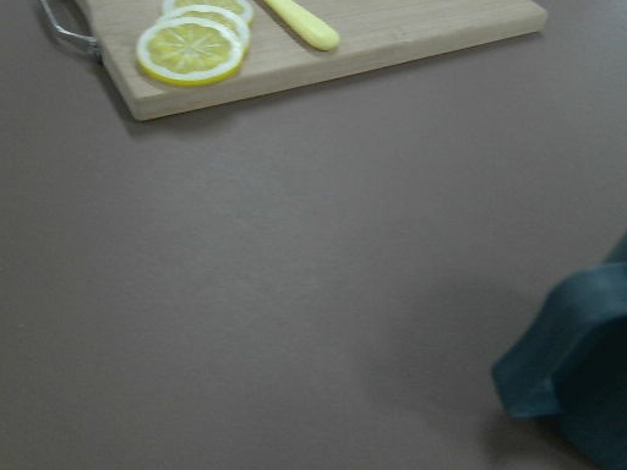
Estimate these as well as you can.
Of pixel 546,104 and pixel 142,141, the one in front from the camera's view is pixel 142,141.
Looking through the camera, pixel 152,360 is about 22.7 centimeters away.
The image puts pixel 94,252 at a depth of 25.7 centimeters.
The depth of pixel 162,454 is 20.4 centimeters.
